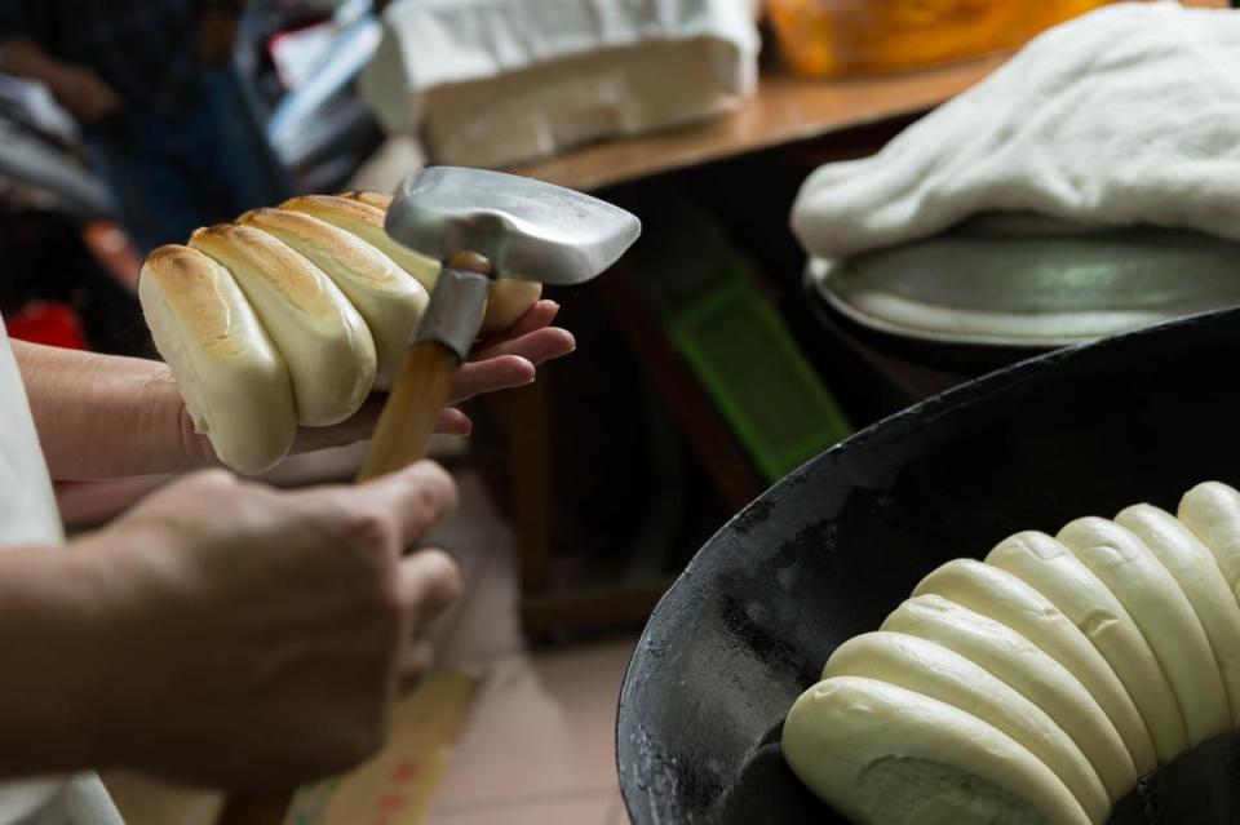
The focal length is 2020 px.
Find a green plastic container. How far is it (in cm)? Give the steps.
Pixel: (757, 375)
Endpoints: (703, 292), (811, 457)
Size in pixels = sqrt((811 - 703)^2 + (457 - 292)^2) = 197 px
Real size: about 27.0 cm
Distance from the camera = focal length * real size / size in pixels = 2020 * 27.0 / 197 = 276.9 cm
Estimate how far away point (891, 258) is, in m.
1.881
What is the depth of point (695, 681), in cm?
139.3
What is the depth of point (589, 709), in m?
2.799
